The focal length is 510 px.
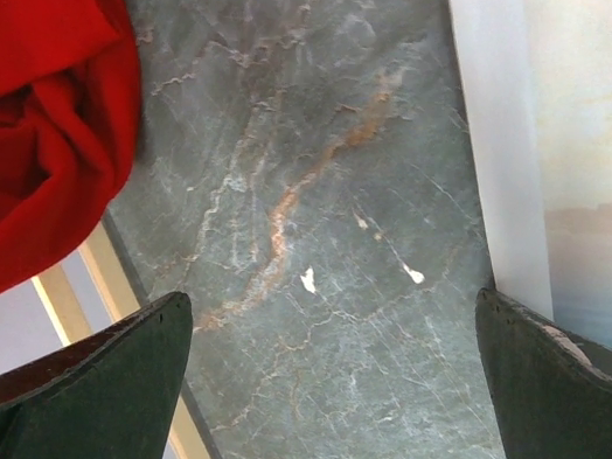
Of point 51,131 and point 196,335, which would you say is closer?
point 51,131

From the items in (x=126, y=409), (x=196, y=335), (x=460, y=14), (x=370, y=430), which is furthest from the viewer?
(x=196, y=335)

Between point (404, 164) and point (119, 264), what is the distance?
188 mm

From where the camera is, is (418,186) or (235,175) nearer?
(418,186)

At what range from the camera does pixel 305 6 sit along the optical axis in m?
0.15

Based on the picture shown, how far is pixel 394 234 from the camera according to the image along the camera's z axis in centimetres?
16.1

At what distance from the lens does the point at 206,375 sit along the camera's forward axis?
0.27 m

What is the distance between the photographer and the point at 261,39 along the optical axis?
0.17 metres

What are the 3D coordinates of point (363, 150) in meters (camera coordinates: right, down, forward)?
(0.018, -0.025, 0.157)

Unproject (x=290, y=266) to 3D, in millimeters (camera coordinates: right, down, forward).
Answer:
(-6, 15, 199)

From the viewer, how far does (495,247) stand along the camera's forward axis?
13.8 centimetres

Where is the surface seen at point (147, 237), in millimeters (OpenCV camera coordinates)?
(-80, 4, 262)

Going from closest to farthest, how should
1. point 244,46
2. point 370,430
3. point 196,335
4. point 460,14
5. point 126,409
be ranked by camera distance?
point 126,409 → point 460,14 → point 244,46 → point 370,430 → point 196,335

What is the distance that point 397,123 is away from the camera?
0.481 ft

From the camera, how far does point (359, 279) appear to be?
0.18m

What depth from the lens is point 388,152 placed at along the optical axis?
15.2cm

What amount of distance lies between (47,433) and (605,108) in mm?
125

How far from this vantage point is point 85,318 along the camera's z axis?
0.858 feet

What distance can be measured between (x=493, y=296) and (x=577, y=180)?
37mm

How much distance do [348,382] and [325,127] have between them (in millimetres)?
101

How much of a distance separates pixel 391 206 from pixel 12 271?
0.393 ft

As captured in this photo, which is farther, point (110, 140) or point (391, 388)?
point (110, 140)

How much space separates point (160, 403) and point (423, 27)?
0.381 feet
